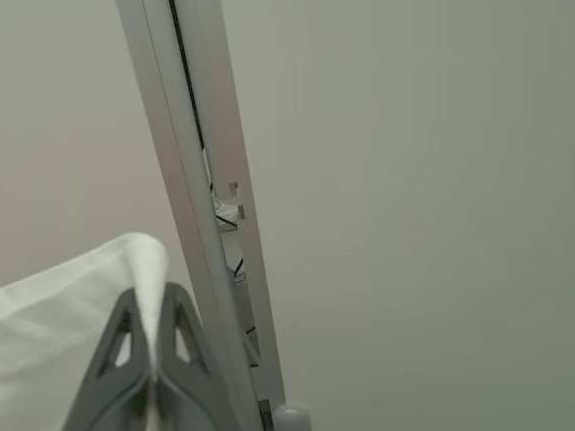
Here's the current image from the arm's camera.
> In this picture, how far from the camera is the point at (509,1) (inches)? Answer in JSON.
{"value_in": 12.5}
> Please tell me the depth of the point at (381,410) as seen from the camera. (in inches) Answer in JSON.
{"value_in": 18.4}
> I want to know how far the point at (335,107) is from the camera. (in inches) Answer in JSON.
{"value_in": 13.3}
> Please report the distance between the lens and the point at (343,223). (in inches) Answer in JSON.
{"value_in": 15.0}
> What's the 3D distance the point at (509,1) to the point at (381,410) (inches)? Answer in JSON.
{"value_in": 13.0}
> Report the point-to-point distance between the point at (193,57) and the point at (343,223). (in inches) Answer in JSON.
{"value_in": 6.3}
